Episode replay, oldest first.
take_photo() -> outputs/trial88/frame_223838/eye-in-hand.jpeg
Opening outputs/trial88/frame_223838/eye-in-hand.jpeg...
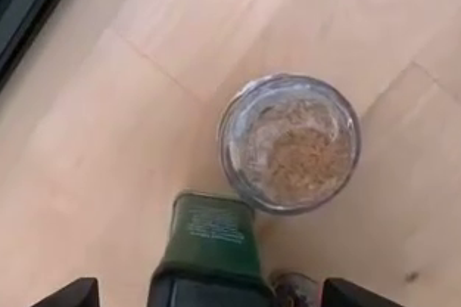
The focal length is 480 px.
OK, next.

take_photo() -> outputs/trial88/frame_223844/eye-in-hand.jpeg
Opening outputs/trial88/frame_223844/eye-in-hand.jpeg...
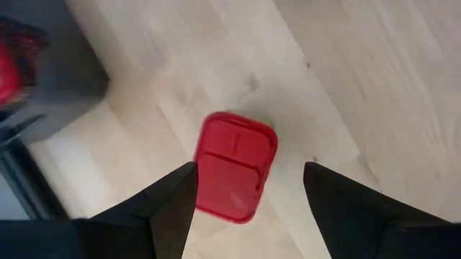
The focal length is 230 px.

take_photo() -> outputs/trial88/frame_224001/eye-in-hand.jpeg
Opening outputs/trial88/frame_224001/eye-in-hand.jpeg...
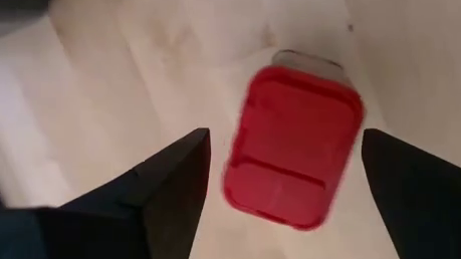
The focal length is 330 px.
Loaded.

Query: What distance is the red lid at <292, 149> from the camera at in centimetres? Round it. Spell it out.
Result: thirteen centimetres
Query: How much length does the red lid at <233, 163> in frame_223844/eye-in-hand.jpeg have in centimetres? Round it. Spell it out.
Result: six centimetres
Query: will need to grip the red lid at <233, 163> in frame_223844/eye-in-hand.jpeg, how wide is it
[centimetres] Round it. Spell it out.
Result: five centimetres
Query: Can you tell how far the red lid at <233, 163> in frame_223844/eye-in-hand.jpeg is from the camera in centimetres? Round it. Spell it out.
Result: fourteen centimetres
